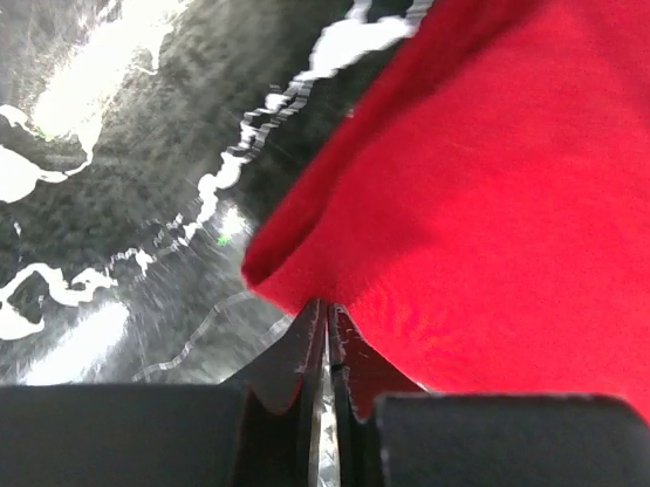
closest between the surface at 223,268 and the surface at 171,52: The surface at 171,52
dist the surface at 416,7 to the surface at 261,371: 10.3 cm
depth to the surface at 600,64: 12.8 cm
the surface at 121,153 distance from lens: 13.9 cm
